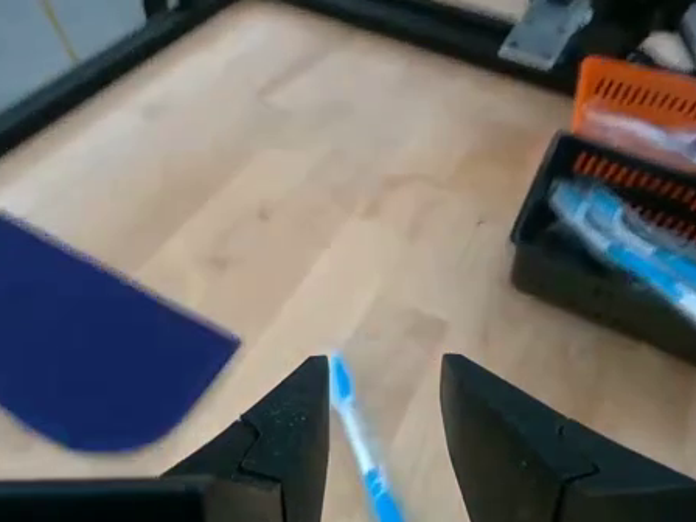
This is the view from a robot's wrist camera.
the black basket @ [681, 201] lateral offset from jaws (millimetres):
209 right
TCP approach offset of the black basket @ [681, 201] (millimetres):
220
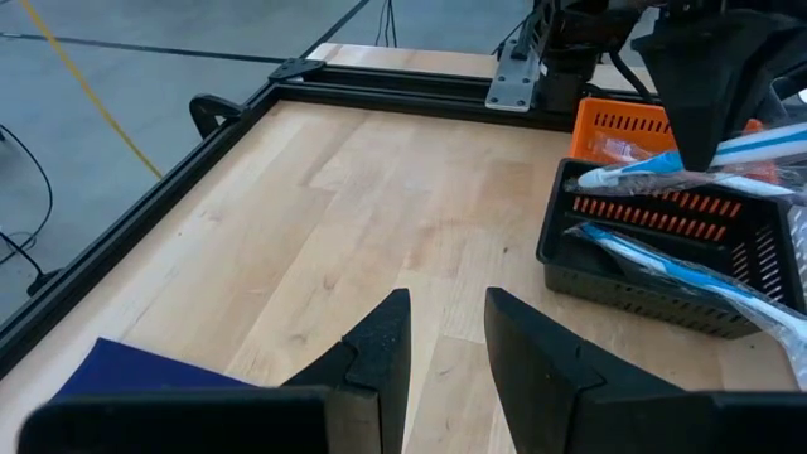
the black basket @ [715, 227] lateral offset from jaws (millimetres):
232 right
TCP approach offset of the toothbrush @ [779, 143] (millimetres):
102
